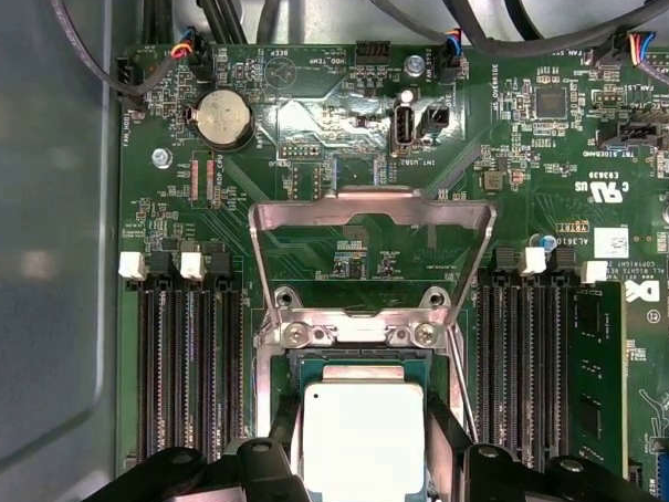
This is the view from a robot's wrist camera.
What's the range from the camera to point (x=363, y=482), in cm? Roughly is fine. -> 15
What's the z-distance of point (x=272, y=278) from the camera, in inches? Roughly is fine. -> 6
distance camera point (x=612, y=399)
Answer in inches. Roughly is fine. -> 5
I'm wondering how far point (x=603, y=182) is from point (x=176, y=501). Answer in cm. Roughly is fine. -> 17
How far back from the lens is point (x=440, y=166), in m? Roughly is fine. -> 0.16
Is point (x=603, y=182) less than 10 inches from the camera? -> Yes
